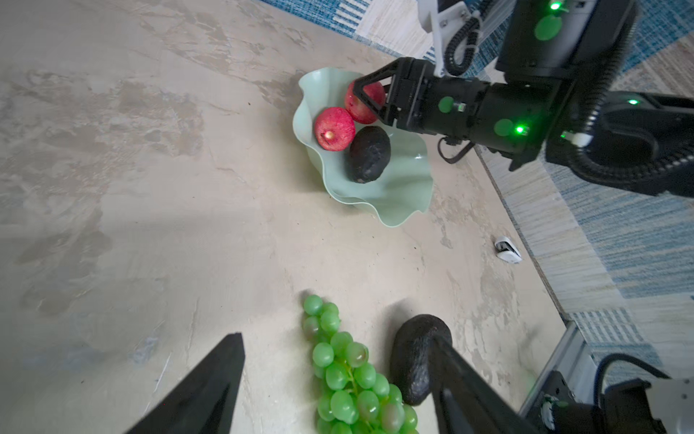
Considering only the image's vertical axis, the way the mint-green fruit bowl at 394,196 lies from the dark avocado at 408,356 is up.
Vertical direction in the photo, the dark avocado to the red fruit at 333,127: up.
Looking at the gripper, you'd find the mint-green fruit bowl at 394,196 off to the right in this shot.
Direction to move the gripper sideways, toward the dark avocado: right.
